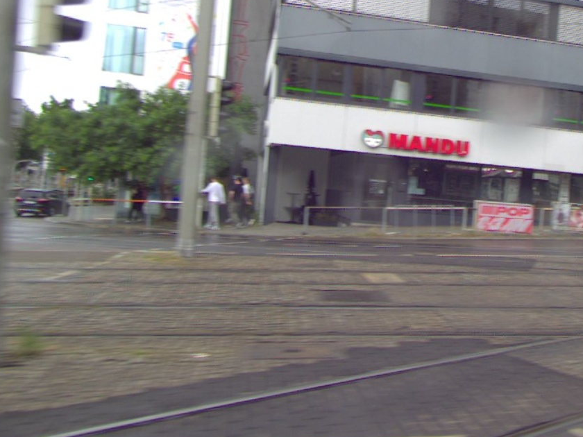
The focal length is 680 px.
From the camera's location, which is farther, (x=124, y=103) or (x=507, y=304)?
(x=124, y=103)

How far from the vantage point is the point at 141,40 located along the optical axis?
118 feet

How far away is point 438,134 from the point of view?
24117 mm

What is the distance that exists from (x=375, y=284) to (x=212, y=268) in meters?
2.82

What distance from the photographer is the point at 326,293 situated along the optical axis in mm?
8618

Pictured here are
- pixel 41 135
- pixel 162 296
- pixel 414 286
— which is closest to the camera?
pixel 162 296

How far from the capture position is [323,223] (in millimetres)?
24358

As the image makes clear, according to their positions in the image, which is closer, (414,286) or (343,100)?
(414,286)

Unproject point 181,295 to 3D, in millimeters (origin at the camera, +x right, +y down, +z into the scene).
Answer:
(-1255, 867, 8315)

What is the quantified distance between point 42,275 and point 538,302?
6.54 m

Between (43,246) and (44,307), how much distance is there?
21.7 ft

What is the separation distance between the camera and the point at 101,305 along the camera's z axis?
7589 millimetres

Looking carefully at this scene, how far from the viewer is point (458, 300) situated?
8.08 meters

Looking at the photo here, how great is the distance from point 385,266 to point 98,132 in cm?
2113

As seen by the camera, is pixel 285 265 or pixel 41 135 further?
pixel 41 135

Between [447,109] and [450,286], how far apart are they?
16217 millimetres

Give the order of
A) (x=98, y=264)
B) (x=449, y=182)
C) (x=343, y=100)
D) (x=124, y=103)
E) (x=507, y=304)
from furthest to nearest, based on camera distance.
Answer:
(x=124, y=103)
(x=449, y=182)
(x=343, y=100)
(x=98, y=264)
(x=507, y=304)

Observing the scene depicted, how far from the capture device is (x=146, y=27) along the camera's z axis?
36.0m

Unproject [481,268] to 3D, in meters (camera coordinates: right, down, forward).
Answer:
(3.21, 0.82, 11.30)

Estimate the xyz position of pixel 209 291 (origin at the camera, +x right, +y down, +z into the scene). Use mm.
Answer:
(-970, 855, 8603)

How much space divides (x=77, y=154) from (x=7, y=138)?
24.5m

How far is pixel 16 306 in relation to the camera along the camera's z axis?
7616 millimetres

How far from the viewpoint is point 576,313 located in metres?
7.23
